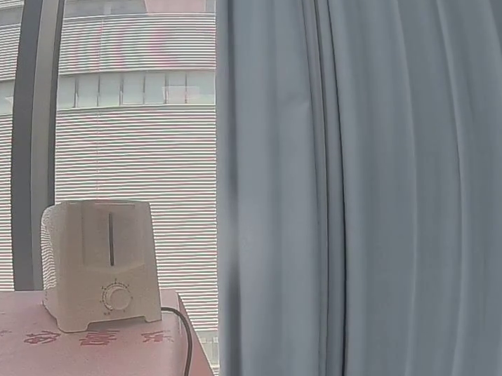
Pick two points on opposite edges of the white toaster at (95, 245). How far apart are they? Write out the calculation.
Physical size ~ 15.2 cm
Endpoints: (91, 200), (104, 322)
Apparent size = sqrt((104 - 91)**2 + (322 - 200)**2) = 123 px
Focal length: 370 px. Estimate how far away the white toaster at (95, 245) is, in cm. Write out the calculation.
Distance = focal length * physical size / apparent size = 370 * 15.2 / 123 = 45.7 cm
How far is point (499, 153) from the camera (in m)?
0.94
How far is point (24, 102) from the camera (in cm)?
96.0
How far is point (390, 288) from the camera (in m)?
0.93
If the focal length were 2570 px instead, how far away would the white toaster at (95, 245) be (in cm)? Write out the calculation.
Distance = focal length * physical size / apparent size = 2570 * 15.2 / 123 = 317.6 cm
